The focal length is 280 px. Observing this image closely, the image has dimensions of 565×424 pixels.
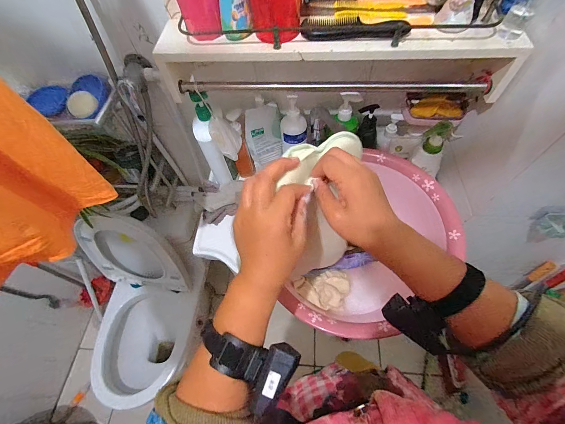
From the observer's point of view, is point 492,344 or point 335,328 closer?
point 492,344

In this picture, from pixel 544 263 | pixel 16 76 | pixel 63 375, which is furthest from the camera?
pixel 63 375

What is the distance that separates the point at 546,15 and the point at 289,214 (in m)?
0.492

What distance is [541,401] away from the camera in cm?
25.3

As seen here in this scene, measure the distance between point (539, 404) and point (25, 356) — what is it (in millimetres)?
1807

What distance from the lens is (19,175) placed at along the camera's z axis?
0.300 metres

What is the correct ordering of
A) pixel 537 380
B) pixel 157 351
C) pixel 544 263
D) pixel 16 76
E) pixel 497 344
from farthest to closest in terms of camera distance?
pixel 157 351 > pixel 544 263 > pixel 16 76 > pixel 497 344 > pixel 537 380

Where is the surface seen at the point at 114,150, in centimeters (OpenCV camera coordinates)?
(-49.5, -18.0, 81.5)

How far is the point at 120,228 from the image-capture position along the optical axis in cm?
88.7

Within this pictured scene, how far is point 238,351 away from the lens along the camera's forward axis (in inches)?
11.50

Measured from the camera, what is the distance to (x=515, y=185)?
0.765 meters

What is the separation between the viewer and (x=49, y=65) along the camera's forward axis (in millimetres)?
633

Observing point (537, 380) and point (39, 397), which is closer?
point (537, 380)

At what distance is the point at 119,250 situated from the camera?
3.368ft

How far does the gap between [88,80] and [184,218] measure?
1.685ft

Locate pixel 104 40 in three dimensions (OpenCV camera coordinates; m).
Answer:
(-0.377, -0.365, 0.586)

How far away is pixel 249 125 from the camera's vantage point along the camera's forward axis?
2.234 feet

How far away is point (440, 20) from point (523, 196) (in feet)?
1.866

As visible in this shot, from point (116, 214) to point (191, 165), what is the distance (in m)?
0.273

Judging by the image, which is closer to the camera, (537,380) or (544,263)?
(537,380)

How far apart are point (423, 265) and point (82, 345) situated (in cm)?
184.0

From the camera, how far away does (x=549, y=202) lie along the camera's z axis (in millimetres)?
692

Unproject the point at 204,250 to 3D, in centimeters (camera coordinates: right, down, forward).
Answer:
(-19.9, 9.8, 70.6)
